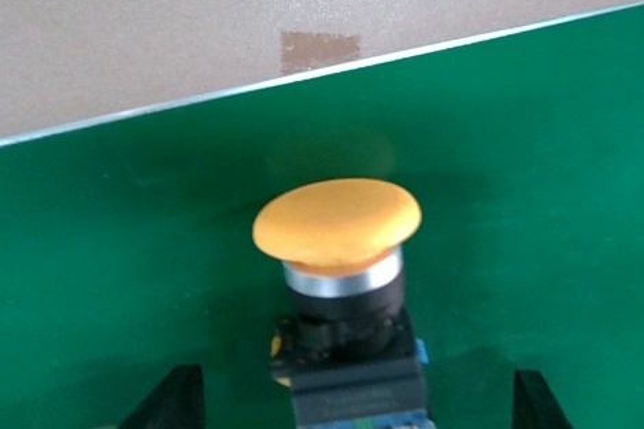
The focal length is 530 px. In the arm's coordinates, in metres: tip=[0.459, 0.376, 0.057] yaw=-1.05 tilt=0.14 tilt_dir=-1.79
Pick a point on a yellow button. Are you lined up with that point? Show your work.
Yellow button: pixel (332, 228)
Going straight down, the gripper lands at: (363, 383)
Offset right in the image ~ -0.007 m
Offset up in the image ~ 0.058 m
Image right, in the arm's axes = (cos(yaw), sin(yaw)) = (cos(-1.05), sin(-1.05)) = (0.498, -0.867)
Image up, in the arm's axes = (-sin(yaw), cos(yaw)) = (0.867, 0.498)
Move = offset right * image right + offset up * image up = -0.007 * (0.498, -0.867) + 0.058 * (0.867, 0.498) = (0.047, 0.035) m
Target = tip + move = (0.459, 0.376) + (0.047, 0.035) = (0.506, 0.411) m
Length of the move = sqrt(0.047**2 + 0.035**2) = 0.059 m
Lined up (within 0.02 m)? 0.059 >= 0.02, so no
